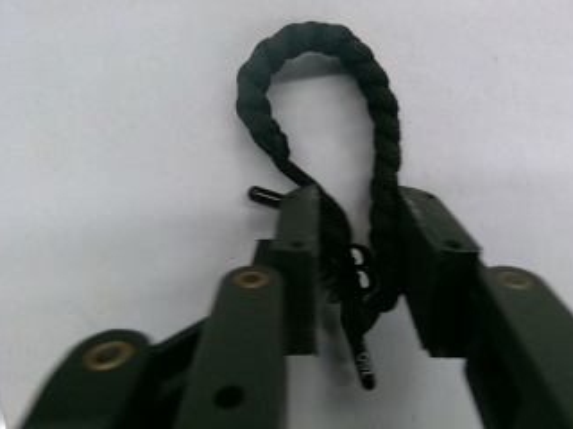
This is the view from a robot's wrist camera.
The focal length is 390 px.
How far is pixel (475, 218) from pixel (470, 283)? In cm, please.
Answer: Approximately 4.2 cm
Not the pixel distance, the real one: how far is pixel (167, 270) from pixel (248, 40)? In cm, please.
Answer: Approximately 6.9 cm
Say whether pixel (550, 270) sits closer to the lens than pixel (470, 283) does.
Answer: No
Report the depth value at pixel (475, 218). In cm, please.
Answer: Approximately 10.6 cm
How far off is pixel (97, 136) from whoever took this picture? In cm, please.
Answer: Approximately 11.4 cm
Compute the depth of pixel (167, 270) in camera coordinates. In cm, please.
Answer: Approximately 11.3 cm
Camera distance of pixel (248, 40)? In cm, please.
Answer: Approximately 10.9 cm
